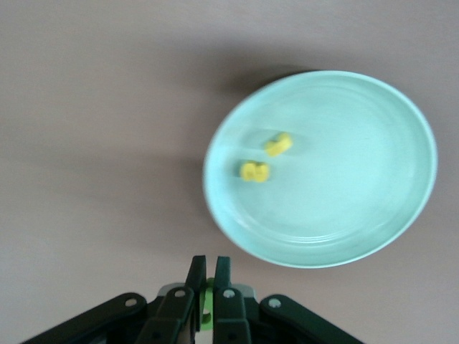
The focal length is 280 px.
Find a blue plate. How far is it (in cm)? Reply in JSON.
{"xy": [353, 182], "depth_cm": 26.7}
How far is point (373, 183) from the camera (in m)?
0.264
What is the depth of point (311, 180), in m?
0.270
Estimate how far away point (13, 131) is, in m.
0.277
